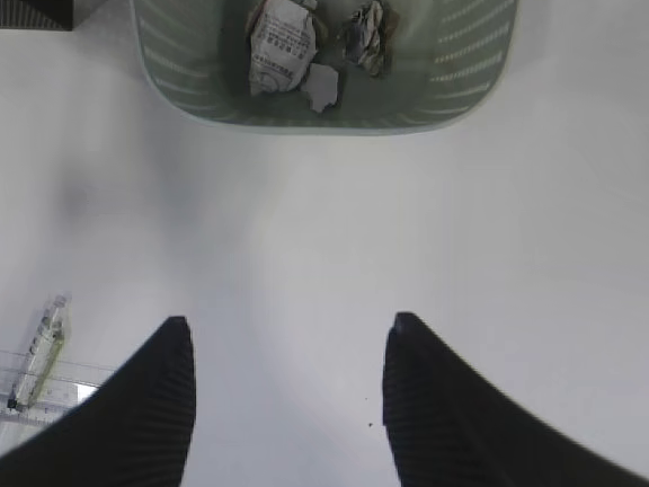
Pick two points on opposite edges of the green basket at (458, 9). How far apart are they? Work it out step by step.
Real span: about 14.6 cm
Edges: (140, 49), (507, 49)
Span in the image = 507 - 140 = 367 px
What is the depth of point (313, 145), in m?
0.310
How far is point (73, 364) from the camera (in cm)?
32.0
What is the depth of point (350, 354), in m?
0.314
